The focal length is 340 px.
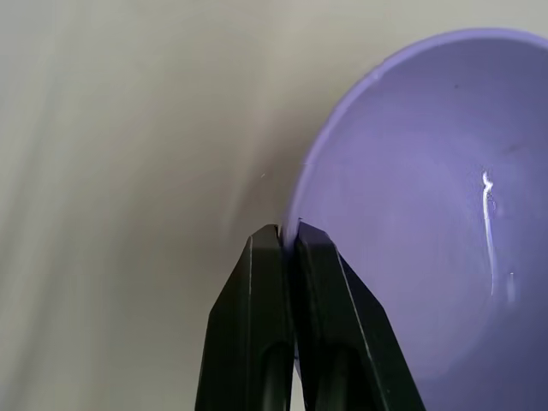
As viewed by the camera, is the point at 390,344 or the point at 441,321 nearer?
the point at 390,344

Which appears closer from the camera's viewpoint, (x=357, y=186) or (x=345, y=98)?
(x=345, y=98)

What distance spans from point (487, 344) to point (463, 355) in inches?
0.47

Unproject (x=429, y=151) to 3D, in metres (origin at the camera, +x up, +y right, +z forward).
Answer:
(0.021, 0.061, 0.128)

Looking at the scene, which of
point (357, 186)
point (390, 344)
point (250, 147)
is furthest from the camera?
point (250, 147)

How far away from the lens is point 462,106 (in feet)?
0.388

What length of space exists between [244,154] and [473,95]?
89 mm

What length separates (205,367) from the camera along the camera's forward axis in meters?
0.059

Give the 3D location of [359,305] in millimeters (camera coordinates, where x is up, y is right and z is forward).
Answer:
(-19, 17, 65)

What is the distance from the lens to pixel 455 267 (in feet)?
0.450

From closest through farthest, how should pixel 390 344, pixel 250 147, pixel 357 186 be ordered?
1. pixel 390 344
2. pixel 357 186
3. pixel 250 147

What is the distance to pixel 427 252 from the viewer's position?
0.133m

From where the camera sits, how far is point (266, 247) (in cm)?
7.3

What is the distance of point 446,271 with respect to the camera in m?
0.136

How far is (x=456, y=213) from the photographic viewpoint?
13.7 cm

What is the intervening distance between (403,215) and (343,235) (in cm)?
2.8

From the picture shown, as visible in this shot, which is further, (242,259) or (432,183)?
(432,183)

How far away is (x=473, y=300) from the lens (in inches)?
5.49

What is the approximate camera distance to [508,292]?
0.142 metres

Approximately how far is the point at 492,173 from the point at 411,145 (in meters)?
0.043

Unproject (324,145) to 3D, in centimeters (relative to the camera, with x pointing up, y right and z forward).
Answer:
(1.5, 1.3, 8.2)

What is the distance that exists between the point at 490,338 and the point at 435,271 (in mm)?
39

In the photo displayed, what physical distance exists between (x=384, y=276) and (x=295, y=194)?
0.068 m
